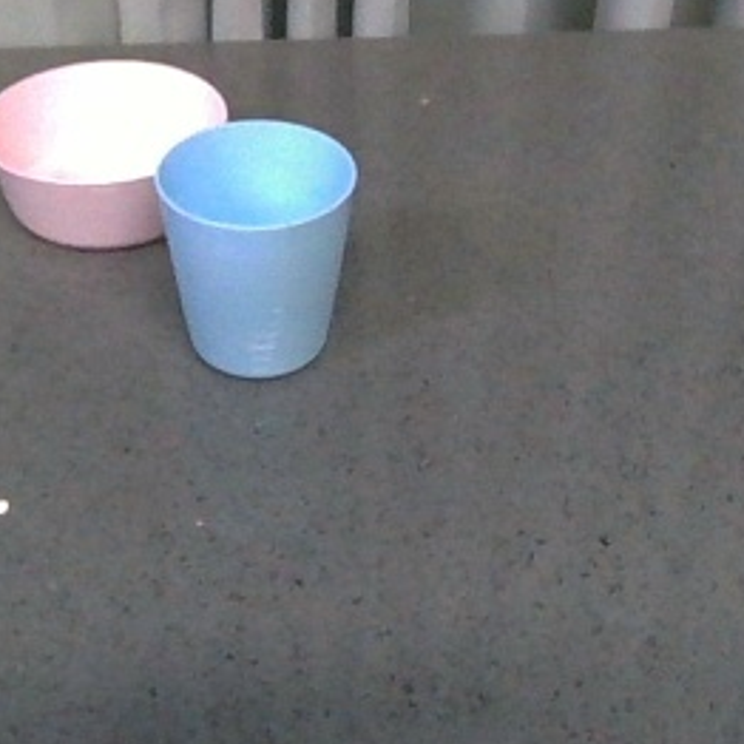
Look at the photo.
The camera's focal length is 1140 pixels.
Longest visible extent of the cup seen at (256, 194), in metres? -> 0.102 m.
